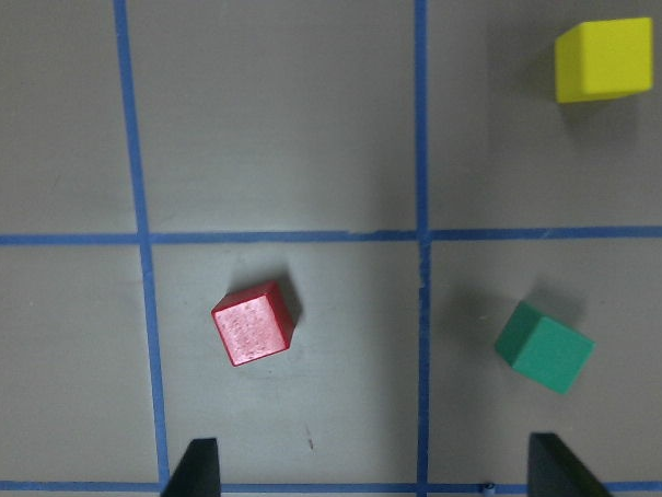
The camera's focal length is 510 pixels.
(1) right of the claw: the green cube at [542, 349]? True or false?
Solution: True
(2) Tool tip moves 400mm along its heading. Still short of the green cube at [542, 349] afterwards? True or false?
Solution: False
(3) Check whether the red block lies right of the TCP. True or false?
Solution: False
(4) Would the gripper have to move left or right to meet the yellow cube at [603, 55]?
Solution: Right
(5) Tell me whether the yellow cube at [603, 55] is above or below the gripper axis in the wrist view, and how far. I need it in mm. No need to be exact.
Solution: 183mm up
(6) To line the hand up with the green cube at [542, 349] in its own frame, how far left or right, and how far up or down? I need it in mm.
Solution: 151mm right, 35mm down
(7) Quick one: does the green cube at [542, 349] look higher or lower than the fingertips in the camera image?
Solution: Higher
